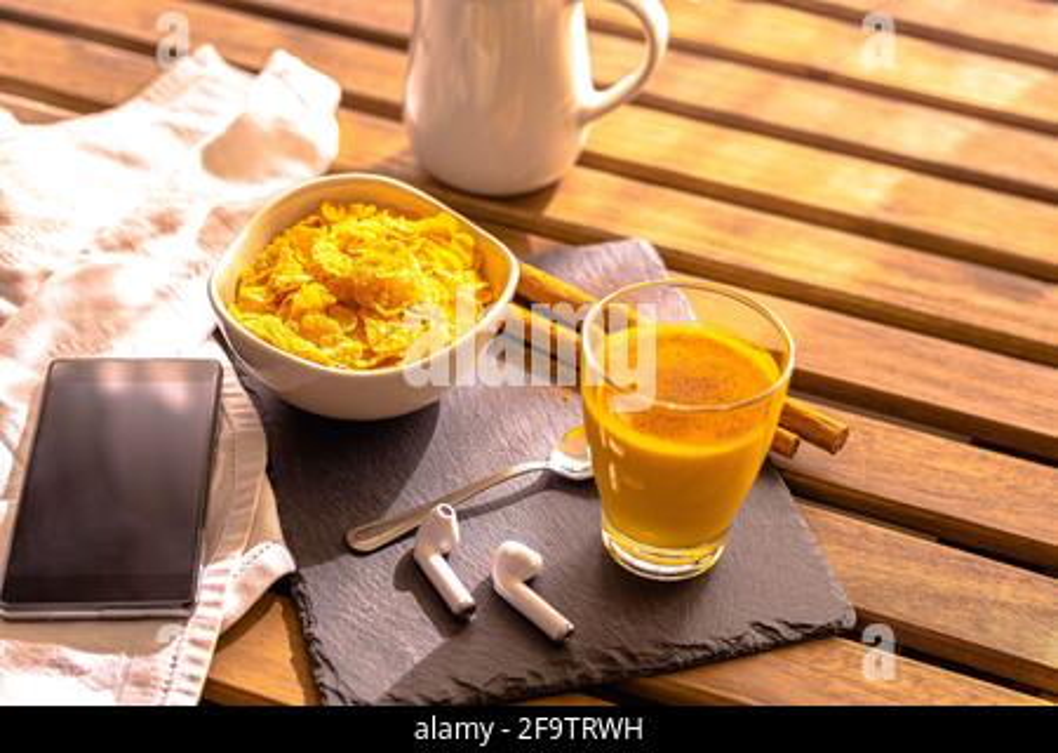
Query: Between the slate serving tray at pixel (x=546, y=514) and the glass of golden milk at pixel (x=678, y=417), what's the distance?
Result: roughly 90 millimeters
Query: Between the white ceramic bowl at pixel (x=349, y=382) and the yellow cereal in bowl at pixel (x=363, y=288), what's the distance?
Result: roughly 45 millimeters
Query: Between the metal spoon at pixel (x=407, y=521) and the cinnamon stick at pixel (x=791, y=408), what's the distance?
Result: roughly 158 millimeters
